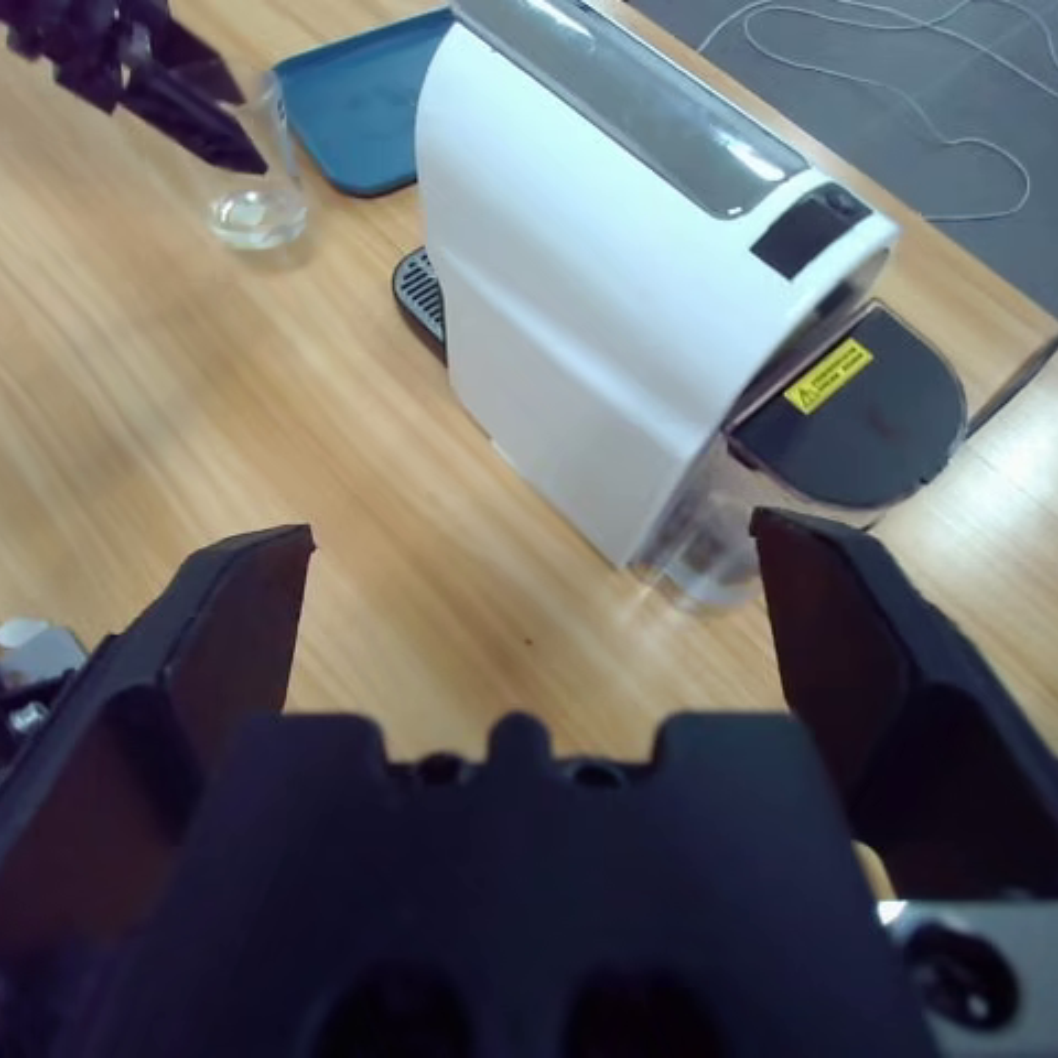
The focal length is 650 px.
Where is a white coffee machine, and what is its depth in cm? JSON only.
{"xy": [646, 263], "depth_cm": 24.6}
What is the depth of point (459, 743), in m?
0.370
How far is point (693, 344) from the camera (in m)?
0.247
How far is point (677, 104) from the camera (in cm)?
24.8
